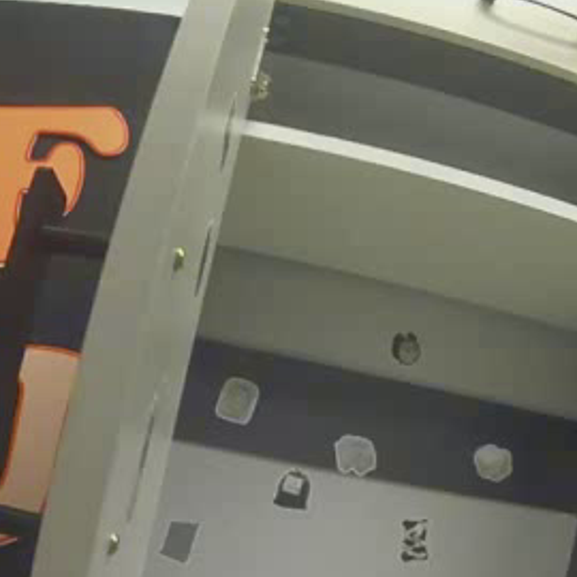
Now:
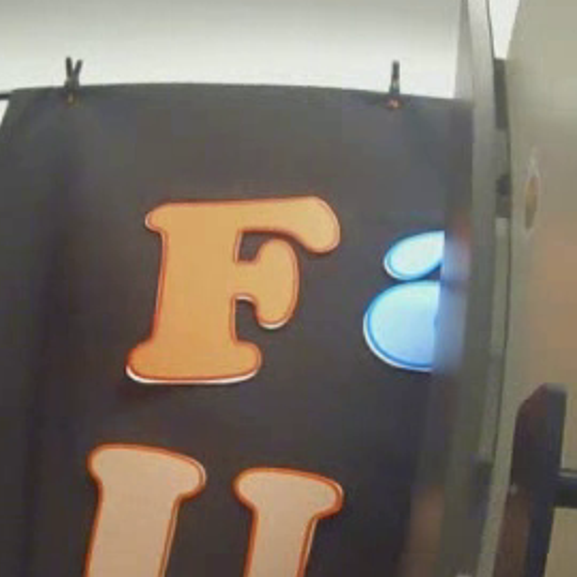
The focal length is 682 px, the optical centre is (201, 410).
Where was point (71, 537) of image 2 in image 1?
out of view
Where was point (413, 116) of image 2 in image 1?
hidden
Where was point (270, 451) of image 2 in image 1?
[40, 331]
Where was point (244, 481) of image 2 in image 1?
[16, 359]
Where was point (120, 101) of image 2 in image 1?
out of view
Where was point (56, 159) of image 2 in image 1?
out of view
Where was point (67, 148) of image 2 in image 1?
out of view
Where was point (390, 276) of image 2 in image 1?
hidden
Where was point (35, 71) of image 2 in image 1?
out of view
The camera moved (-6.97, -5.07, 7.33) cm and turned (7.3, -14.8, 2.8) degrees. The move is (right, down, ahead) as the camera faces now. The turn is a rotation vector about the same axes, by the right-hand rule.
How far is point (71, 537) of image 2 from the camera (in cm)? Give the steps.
Same point in image 1: out of view, so can't triangulate
Depth by eye ≈ 84.3 cm
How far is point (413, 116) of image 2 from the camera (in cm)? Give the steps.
Same point in image 1: hidden, so can't triangulate
Depth by eye ≈ 93.7 cm
